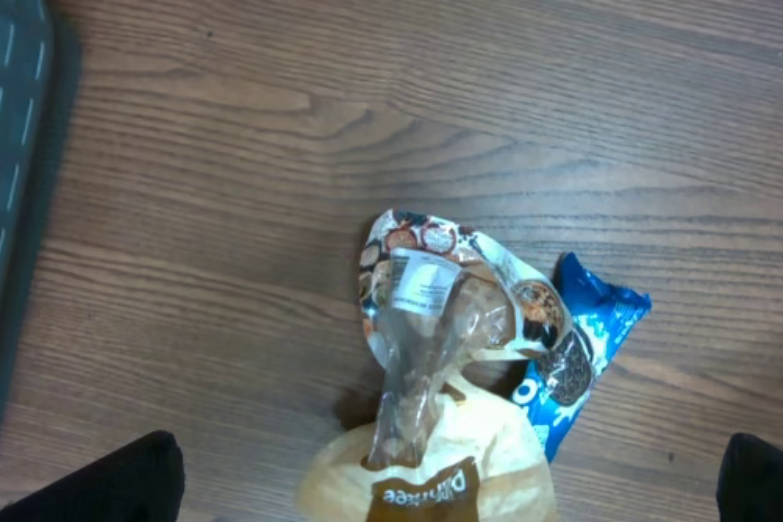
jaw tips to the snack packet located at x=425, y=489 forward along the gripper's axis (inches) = 5.4
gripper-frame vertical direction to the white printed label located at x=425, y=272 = down
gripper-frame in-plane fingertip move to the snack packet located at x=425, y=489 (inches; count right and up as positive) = -0.4, -6.3
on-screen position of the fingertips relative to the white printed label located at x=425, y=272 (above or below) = below
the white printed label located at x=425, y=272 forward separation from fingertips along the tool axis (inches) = 7.5
